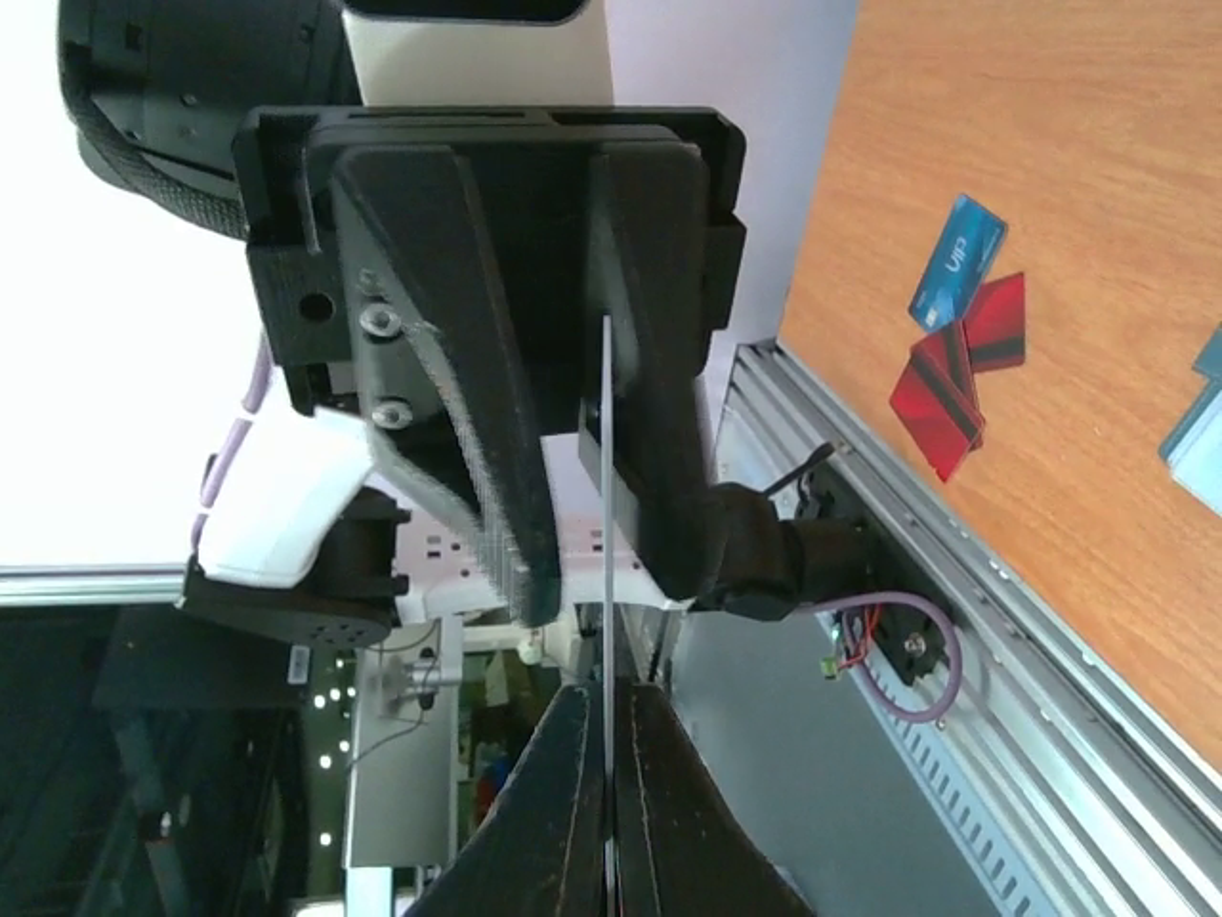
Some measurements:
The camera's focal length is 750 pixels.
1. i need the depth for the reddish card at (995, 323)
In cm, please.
Roughly 44 cm.
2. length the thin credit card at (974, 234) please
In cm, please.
Best guess, 8 cm.
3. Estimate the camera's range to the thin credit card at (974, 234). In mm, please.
Somewhere near 458 mm.
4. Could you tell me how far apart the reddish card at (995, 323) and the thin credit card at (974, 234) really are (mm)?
I'd say 60 mm.
